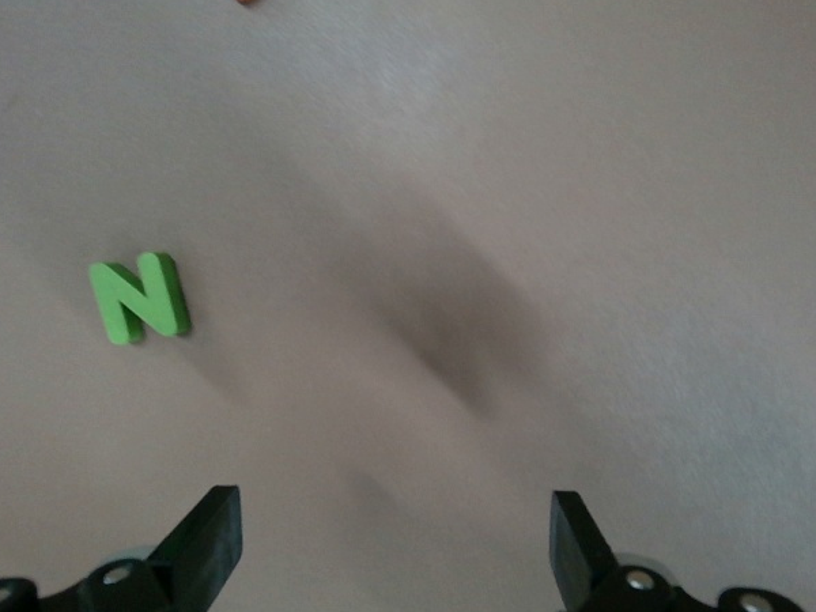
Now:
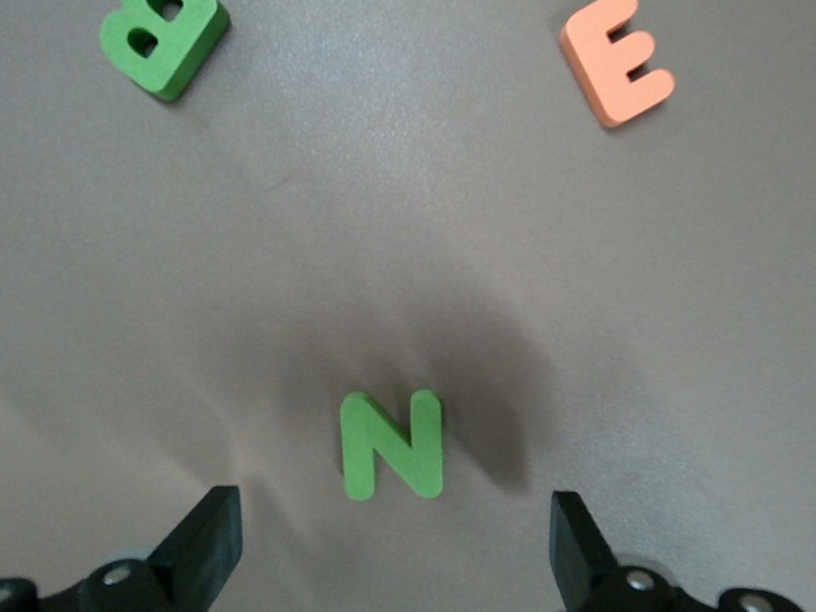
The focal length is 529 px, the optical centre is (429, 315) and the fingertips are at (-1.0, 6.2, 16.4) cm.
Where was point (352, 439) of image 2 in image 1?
[102, 295]
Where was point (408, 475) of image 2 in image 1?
[149, 319]
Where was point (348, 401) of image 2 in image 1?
[93, 267]
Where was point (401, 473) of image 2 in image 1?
[144, 318]
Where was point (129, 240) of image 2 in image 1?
out of view
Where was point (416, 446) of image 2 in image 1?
[149, 295]
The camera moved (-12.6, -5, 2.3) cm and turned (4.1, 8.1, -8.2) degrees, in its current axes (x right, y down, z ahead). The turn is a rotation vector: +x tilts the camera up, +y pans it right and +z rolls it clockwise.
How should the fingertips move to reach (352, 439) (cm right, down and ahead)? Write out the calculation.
Same point in image 1: (102, 295)
Lens distortion: small
Corrected for the turn = (102, 295) rotated by (-4.1, -8.1, 8.2) degrees = (-6, 276)
Disparity in x = -6 − 352 = -358 px
Pixels from centre = -6 − 429 = -435 px
Depth = (focal length × move right − pixels from centre × move ahead) ÷ disparity = (529 × (-12.6) − (-435) × 2.3) ÷ (-358) = (-6665.4 − (-1000.5)) ÷ (-358) = -5664.9 ÷ (-358) = 15.8 cm
Right of the camera = (x − centre x) × depth ÷ focal length = (352 − 429) × 15.8 ÷ 529 = -2.3 cm
Down from the camera = (y − centre y) × depth ÷ focal length = (439 − 315) × 15.8 ÷ 529 = 3.7 cm
Offset = (right, down, depth) − fingertips = (-2.3, 3.7, 15.8) − (-1.0, 6.2, 16.4) = (-1.3, -2.5, -0.6) cm
Would closing now pinch that exact spot? no
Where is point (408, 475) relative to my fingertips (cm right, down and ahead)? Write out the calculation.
Same point in image 1: (149, 319)
Lens distortion: small
Corrected for the turn = (149, 319) rotated by (-4.1, -8.1, 8.2) degrees = (45, 310)
Disparity in x = 45 − 408 = -363 px
Pixels from centre = 45 − 429 = -384 px
Depth = (focal length × move right − pixels from centre × move ahead) ÷ disparity = (529 × (-12.6) − (-384) × 2.3) ÷ (-363) = (-6665.4 − (-883.2)) ÷ (-363) = -5782.2 ÷ (-363) = 15.9 cm
Right of the camera = (x − centre x) × depth ÷ focal length = (408 − 429) × 15.9 ÷ 529 = -0.6 cm
Down from the camera = (y − centre y) × depth ÷ focal length = (475 − 315) × 15.9 ÷ 529 = 4.8 cm
Offset = (right, down, depth) − fingertips = (-0.6, 4.8, 15.9) − (-1.0, 6.2, 16.4) = (0.4, -1.4, -0.5) cm
Would closing now pinch that exact spot? maybe
